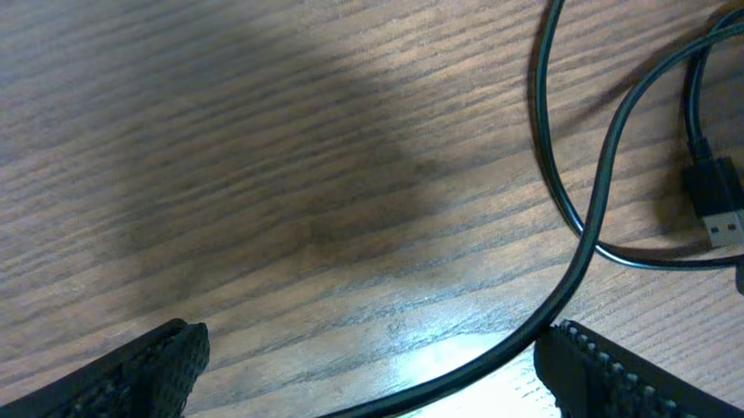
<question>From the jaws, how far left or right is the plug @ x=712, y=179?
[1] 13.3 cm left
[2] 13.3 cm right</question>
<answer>[2]</answer>
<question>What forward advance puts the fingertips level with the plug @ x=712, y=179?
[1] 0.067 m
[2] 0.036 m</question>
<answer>[1]</answer>
